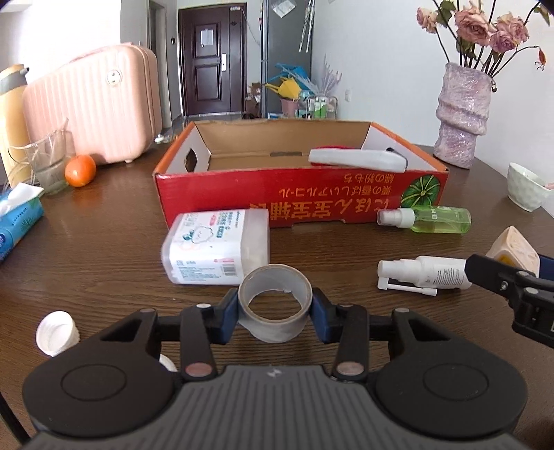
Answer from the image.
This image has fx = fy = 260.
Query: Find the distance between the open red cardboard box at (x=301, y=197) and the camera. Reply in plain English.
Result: From the lens, the open red cardboard box at (x=301, y=197) is about 10 inches away.
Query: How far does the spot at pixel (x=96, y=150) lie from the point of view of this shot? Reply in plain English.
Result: From the viewpoint of this photo, the spot at pixel (x=96, y=150) is 16 inches away.
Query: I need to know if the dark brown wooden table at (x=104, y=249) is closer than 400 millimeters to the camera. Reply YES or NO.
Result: YES
